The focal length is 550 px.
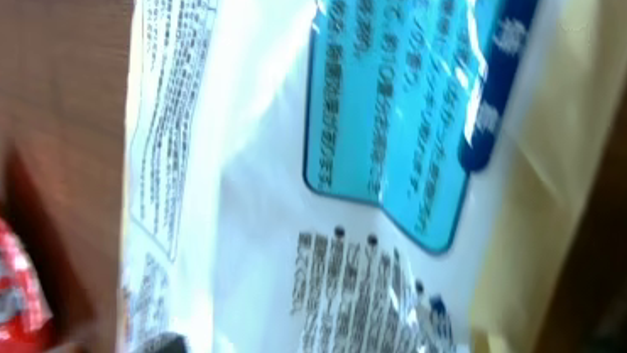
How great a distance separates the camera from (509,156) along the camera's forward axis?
0.260 feet

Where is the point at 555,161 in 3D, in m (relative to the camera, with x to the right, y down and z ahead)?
(0.036, -0.002, 0.078)

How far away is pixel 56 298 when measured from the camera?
31.1 centimetres

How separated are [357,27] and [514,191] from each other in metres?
0.038

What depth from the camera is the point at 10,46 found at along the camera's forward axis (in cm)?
28.7

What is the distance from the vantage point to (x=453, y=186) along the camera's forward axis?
8.4 centimetres

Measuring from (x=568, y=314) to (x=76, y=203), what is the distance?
226 mm

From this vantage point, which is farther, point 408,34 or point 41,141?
point 41,141

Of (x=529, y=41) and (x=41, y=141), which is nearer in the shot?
(x=529, y=41)

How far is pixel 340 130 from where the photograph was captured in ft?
0.331

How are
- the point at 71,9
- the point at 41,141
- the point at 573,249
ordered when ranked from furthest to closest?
the point at 41,141, the point at 71,9, the point at 573,249

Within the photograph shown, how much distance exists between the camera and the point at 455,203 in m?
0.085

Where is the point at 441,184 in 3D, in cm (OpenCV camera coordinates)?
(2.1, 0.1, 8.6)

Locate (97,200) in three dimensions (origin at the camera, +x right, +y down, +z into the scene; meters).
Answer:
(-0.090, 0.010, 0.247)

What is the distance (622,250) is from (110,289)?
0.223 m

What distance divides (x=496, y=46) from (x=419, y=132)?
0.019m

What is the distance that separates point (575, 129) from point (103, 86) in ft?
0.616

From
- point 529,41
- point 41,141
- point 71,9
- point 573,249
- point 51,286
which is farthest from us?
point 51,286

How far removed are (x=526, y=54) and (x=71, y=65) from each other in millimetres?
210

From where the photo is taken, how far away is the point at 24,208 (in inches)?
12.69

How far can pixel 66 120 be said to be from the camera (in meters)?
0.255

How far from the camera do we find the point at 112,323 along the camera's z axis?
0.263m
